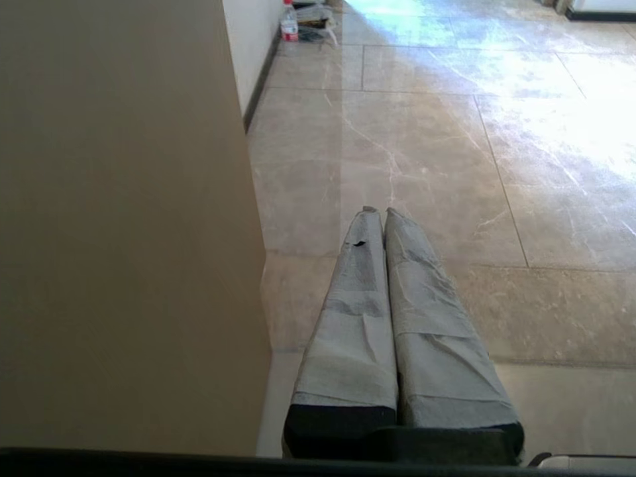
From the viewpoint of this photo, the spot at pixel x=164, y=112 is 0.368 m away.
The estimated distance from the spot at pixel x=587, y=252 to the spot at pixel x=82, y=318 is 1.082 m.
As for the spot at pixel x=587, y=252 and the spot at pixel x=82, y=318, the farther away is the spot at pixel x=587, y=252.
From the lens, the spot at pixel x=353, y=108 is about 1.486 m away.
Of the spot at pixel x=572, y=398 and the spot at pixel x=566, y=226, the one with the larger depth is the spot at pixel x=566, y=226.
The z-distance from the camera to the spot at pixel x=629, y=44 is 1.839 m.
